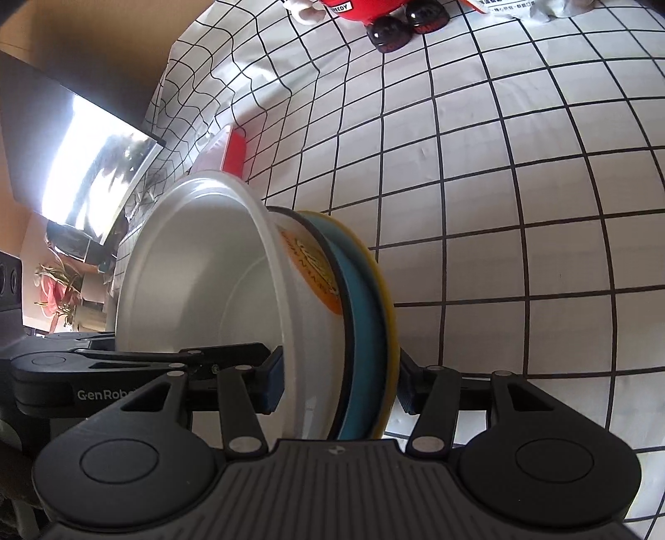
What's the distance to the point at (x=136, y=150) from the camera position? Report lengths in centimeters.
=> ~42.2 cm
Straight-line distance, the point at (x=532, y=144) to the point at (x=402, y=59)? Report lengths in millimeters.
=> ~165 mm
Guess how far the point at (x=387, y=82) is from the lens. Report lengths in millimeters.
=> ~241 mm
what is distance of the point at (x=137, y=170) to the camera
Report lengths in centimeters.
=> ~48.3 cm
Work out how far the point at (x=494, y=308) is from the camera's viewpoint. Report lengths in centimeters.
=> ~14.8 cm
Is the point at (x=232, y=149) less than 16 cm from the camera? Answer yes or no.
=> no
